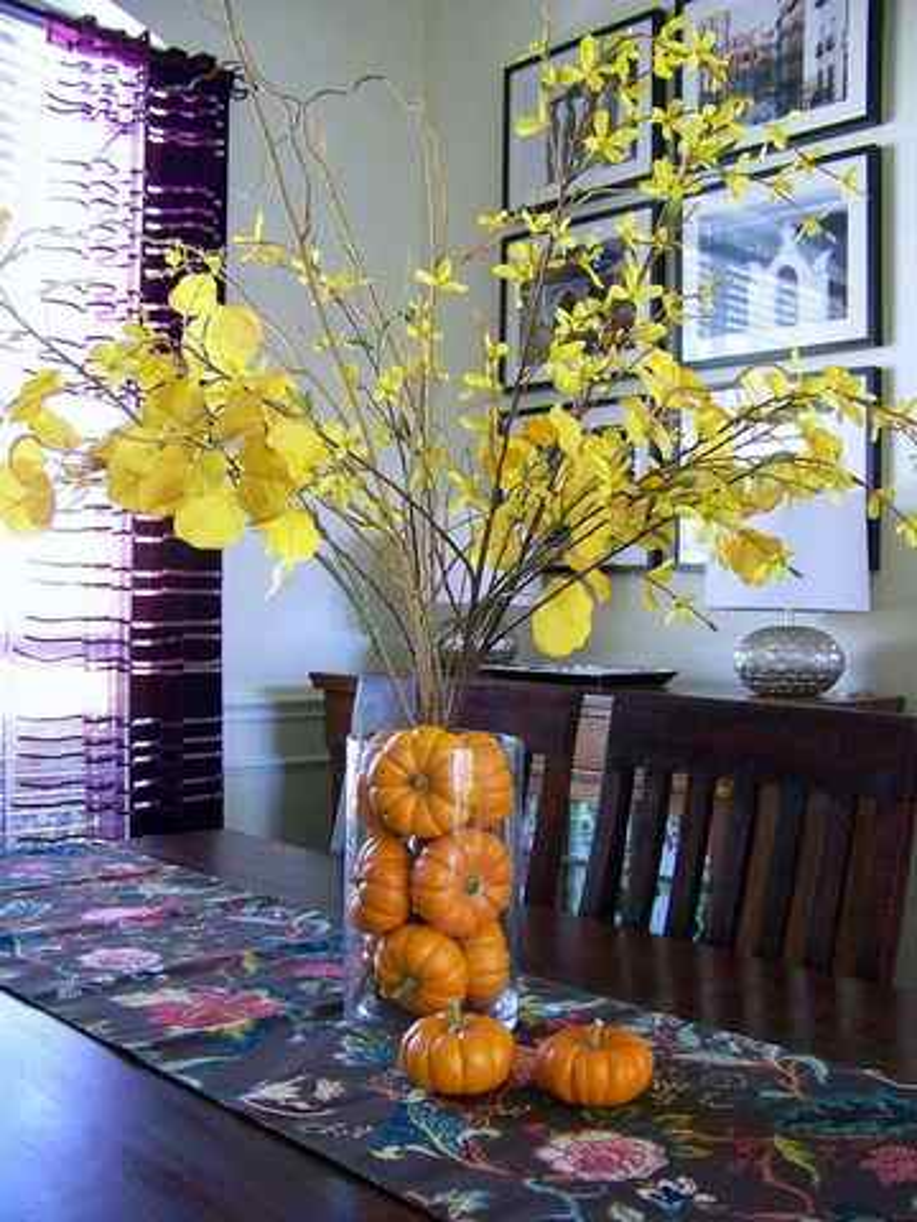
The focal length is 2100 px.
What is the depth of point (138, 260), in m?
3.691
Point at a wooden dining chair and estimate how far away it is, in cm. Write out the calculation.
Position in the image: (541, 749)
Opposite edges: (518, 681), (559, 905)
Span in the image = √((559 − 518)² + (905 − 681)²) = 228 px
Actual span ≈ 29.3 cm
Distance from the camera = focal length × actual span ÷ span in the image = 2100 × 29.3 ÷ 228 = 269.9 cm
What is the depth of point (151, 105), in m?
3.725
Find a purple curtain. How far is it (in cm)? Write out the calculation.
Position in the image: (154, 548)
Opposite edges: (169, 831), (184, 59)
Span in the image = √((184 − 169)² + (831 − 59)²) = 772 px
Actual span ≈ 137.9 cm
Distance from the camera = focal length × actual span ÷ span in the image = 2100 × 137.9 ÷ 772 = 375.1 cm
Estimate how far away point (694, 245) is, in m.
3.728
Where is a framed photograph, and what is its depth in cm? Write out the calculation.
Position in the image: (785, 266)
Opposite edges: (681, 347), (880, 187)
Span in the image = √((880 − 681)² + (347 − 187)²) = 255 px
Actual span ≈ 43.4 cm
Distance from the camera = focal length × actual span ÷ span in the image = 2100 × 43.4 ÷ 255 = 357.4 cm
